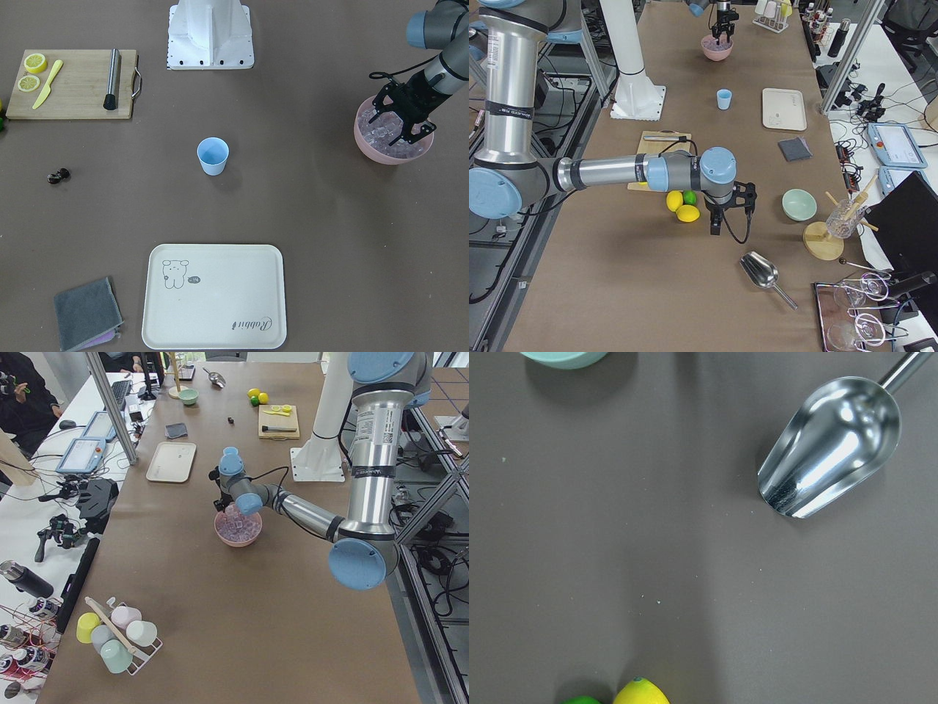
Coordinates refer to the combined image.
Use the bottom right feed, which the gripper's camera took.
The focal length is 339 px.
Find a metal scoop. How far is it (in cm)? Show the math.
Position in the image: (827, 448)
Edges: (814, 392), (884, 462)
Size in pixels = √((884 − 814)² + (462 − 392)²) = 99 px
True size ≈ 9.6 cm
Distance = focal length × true size ÷ size in pixels = 339 × 9.6 ÷ 99 = 32.9 cm
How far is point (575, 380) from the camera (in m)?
0.39
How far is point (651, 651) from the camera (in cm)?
37.5
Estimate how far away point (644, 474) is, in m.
0.38
